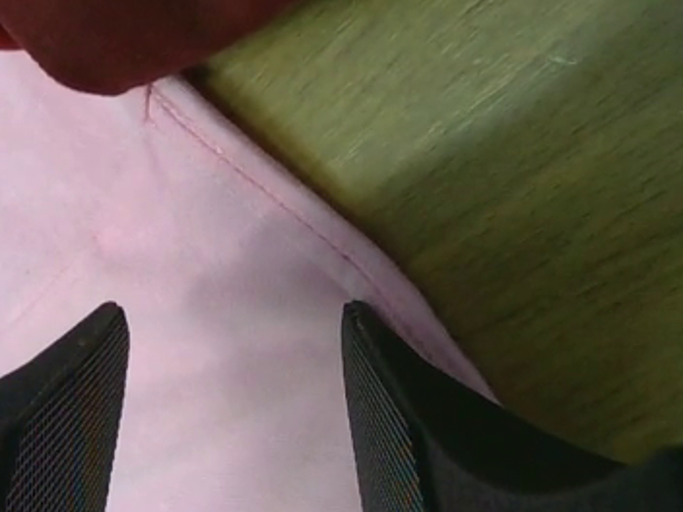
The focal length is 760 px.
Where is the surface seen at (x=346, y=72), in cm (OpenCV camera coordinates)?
(0.1, -3.5, 14.4)

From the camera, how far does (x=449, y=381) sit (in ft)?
0.35

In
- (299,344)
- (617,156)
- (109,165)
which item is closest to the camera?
(617,156)

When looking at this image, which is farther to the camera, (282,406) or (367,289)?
(282,406)

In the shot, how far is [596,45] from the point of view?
11.9cm

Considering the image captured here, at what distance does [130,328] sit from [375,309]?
8.0 cm

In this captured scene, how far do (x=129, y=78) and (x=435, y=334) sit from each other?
0.08 metres

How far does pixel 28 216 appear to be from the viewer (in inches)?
8.57

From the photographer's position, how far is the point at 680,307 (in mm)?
122

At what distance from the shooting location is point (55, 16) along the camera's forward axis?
0.13m

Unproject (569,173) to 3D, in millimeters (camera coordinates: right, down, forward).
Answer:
(36, -13, 126)

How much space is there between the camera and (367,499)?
124 mm

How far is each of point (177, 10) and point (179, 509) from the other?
13.8 centimetres

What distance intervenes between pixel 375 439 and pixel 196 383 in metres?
0.09

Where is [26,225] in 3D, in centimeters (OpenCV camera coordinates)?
(-9.4, -0.9, 22.0)

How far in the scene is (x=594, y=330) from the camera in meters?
0.13

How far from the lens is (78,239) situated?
0.674 ft

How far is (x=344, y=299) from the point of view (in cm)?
15.8

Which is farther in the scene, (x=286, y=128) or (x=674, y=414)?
(x=286, y=128)

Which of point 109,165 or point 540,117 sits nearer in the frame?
point 540,117

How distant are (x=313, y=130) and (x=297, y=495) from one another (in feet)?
0.28

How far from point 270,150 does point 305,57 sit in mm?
22

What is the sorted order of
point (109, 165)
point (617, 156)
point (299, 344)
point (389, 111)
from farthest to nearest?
point (109, 165) → point (299, 344) → point (389, 111) → point (617, 156)
